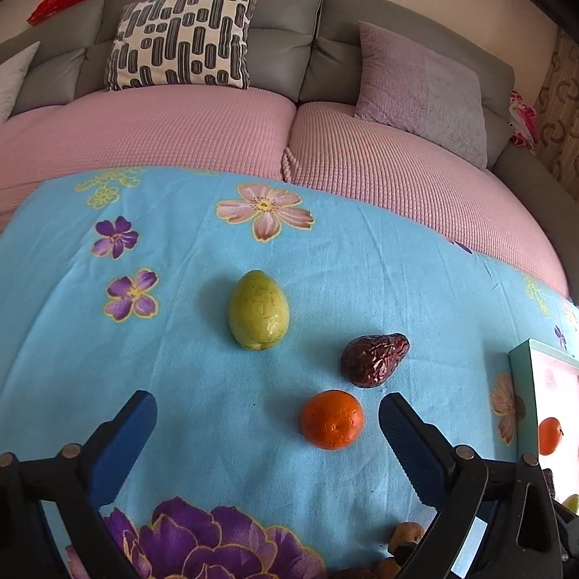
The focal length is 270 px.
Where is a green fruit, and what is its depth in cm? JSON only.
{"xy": [259, 312], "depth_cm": 15.9}
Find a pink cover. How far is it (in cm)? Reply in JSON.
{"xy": [340, 153], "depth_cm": 35.6}
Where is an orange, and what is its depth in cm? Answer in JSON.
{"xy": [333, 417], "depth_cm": 13.7}
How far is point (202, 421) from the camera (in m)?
0.145
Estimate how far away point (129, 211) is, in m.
0.214
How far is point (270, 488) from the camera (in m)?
0.131
